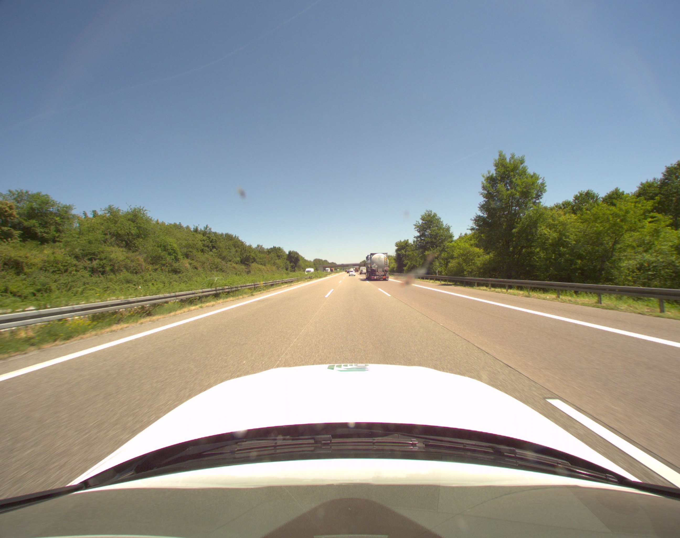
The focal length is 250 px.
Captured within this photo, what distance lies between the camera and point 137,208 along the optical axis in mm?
43362

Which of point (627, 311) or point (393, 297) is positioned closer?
point (627, 311)

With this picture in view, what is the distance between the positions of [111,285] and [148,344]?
35273mm

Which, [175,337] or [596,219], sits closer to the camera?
[175,337]

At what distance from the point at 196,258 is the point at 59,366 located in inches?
2173

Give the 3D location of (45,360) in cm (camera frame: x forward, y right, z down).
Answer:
(466, -548, 168)

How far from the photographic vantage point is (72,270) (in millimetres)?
28390

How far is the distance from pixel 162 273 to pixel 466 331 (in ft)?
159

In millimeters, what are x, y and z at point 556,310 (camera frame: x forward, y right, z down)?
(8769, 7282, 1449)

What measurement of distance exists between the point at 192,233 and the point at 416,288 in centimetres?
6153

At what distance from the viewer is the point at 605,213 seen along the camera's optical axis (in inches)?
548

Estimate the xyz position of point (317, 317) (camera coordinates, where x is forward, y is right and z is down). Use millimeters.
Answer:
(8219, -896, 1606)

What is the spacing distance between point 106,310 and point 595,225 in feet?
71.5

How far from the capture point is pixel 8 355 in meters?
5.05

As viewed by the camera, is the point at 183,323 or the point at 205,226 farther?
the point at 205,226

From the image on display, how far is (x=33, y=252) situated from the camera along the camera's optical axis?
25755mm

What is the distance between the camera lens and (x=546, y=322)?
22.6 feet

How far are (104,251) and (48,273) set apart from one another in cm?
708

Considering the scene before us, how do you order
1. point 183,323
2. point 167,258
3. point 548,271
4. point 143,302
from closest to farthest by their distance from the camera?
point 183,323 → point 143,302 → point 548,271 → point 167,258

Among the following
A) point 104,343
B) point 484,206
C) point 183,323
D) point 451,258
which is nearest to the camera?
point 104,343

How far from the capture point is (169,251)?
4436 cm

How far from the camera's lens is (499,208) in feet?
67.4

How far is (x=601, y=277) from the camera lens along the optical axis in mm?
14861
